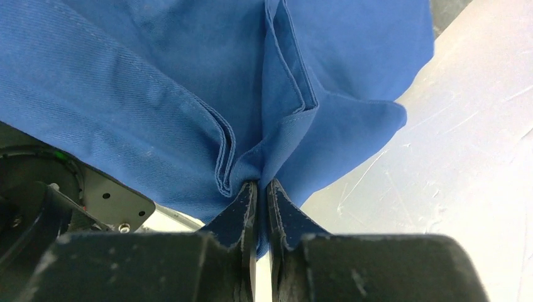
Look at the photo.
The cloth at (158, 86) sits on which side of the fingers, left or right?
left

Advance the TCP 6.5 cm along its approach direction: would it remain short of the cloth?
No.

